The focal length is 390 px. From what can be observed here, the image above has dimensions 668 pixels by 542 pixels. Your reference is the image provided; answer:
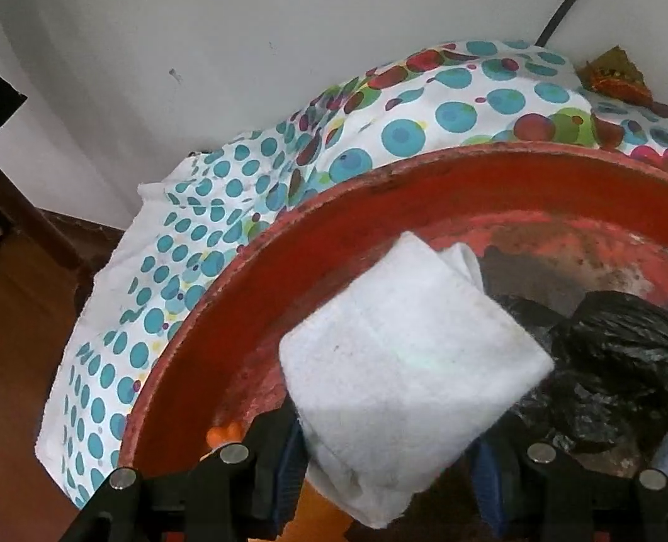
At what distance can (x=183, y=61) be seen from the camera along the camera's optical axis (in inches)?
17.01

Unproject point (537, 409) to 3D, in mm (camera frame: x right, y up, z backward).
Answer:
(70, -49, -116)

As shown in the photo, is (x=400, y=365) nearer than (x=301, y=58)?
Yes

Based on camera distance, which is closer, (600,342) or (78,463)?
(600,342)

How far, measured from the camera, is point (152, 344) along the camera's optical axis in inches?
12.69

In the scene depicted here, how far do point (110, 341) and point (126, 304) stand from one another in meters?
0.095

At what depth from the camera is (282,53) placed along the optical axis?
37.4 cm

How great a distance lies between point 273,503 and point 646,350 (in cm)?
12.2

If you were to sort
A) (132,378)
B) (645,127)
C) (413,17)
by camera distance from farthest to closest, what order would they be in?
(132,378) > (413,17) > (645,127)

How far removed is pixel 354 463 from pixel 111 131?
79.0cm

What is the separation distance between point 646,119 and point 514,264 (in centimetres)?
19.0

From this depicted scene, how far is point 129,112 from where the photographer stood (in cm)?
57.4

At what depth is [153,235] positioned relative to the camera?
0.485 meters

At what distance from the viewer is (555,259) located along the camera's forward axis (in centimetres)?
16.8

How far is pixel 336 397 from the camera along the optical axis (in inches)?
3.45

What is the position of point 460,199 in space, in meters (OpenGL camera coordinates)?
(0.063, 0.036, -0.184)

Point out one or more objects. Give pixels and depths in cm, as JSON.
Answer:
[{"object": "red basin", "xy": [611, 182], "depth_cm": 15.4}, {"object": "folded white cloth", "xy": [408, 377], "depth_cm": 8.2}]

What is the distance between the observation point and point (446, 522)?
12.0 cm
